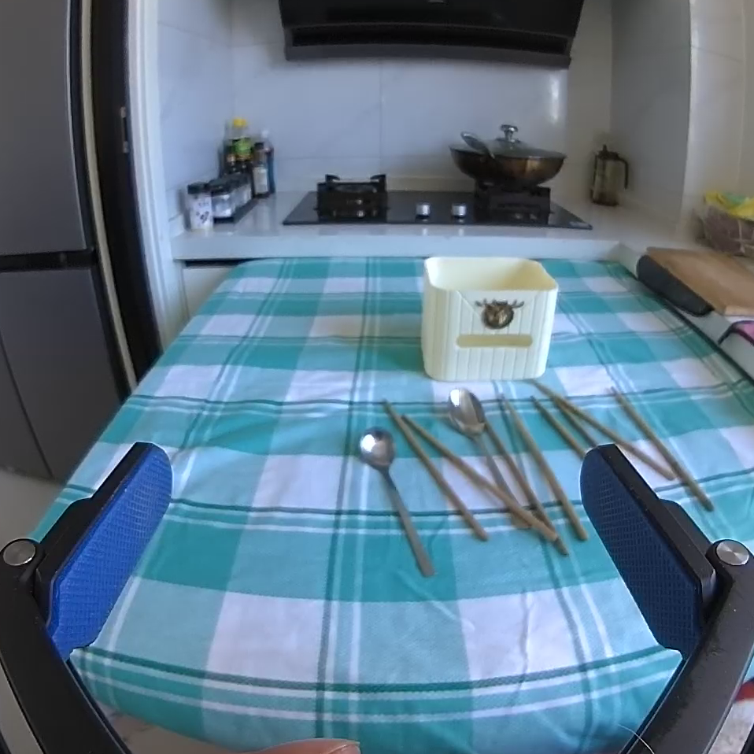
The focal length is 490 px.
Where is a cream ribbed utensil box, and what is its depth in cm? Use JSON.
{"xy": [486, 308], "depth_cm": 56.6}
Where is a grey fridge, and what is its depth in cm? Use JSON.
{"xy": [5, 138], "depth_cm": 87.9}
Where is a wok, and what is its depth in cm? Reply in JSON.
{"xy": [507, 163], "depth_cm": 113.2}
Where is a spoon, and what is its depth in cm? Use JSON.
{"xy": [376, 447], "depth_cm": 46.9}
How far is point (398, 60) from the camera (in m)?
1.397
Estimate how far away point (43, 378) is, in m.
1.134
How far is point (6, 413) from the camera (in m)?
1.206
